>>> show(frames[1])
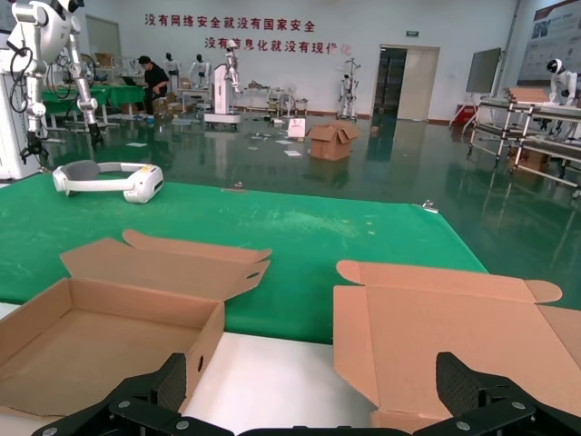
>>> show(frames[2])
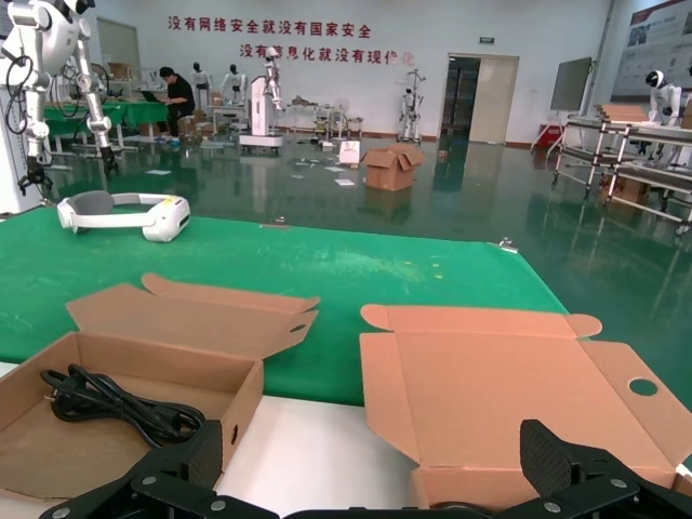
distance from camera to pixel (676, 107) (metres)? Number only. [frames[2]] 3.69
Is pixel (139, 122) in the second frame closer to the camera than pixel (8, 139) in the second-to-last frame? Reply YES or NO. NO.
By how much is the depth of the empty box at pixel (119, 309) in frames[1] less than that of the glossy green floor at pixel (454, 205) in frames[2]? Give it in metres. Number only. 3.49
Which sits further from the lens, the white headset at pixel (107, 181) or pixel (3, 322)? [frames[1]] white headset at pixel (107, 181)
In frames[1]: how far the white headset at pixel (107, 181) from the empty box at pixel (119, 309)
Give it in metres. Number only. 0.45
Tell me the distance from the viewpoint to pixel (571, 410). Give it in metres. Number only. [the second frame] 0.42
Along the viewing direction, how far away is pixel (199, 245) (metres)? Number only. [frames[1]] 0.71
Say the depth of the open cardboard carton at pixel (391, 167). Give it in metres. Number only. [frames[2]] 4.03
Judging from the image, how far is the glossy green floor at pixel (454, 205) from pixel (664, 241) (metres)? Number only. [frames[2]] 1.75
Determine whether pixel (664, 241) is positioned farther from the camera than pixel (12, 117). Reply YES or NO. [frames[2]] YES.
